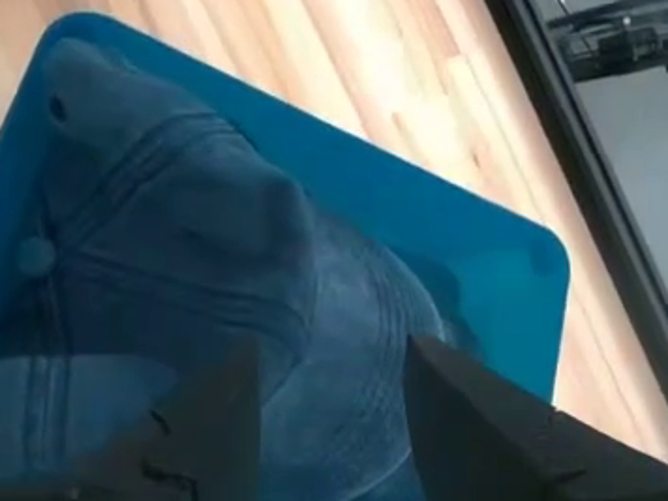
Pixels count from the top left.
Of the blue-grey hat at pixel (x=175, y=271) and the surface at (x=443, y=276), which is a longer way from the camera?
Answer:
It's the surface at (x=443, y=276).
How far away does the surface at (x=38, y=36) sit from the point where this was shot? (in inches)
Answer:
Approximately 10.8 in.
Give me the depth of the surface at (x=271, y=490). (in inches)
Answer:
The surface at (x=271, y=490) sits about 8.9 in away.
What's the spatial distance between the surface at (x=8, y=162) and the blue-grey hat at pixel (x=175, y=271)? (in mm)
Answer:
I'd say 71 mm.
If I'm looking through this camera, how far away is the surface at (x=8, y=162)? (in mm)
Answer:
Somewhere near 206 mm.
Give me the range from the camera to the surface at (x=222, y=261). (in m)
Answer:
The surface at (x=222, y=261) sits about 0.218 m away.
